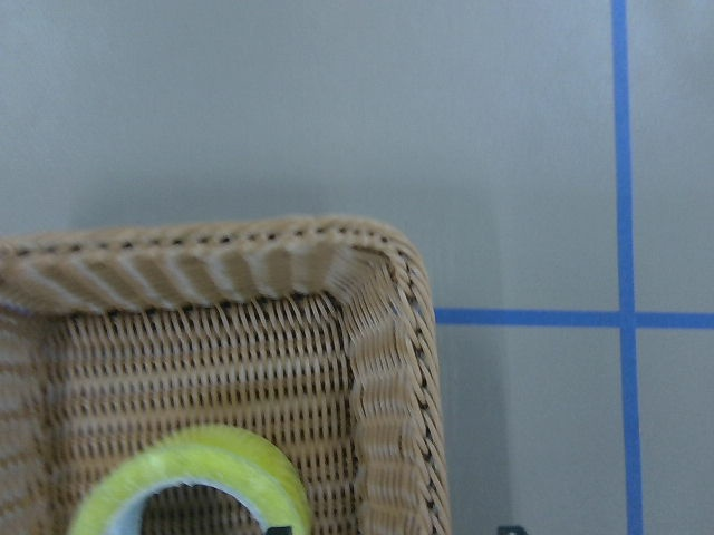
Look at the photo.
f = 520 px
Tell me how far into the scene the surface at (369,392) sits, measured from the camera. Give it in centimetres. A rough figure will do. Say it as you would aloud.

twenty-nine centimetres

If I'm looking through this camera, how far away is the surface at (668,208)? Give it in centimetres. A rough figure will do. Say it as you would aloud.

thirty-five centimetres

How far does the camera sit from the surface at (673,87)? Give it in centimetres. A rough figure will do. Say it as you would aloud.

thirty-six centimetres

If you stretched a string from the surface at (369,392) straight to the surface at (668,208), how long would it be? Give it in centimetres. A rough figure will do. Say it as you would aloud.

twenty-four centimetres

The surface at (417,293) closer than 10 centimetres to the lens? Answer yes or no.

no

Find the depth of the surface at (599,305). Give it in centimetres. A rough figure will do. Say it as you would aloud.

thirty-three centimetres

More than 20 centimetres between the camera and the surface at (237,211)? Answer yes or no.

yes

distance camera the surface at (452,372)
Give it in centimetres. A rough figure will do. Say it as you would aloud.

thirty-two centimetres

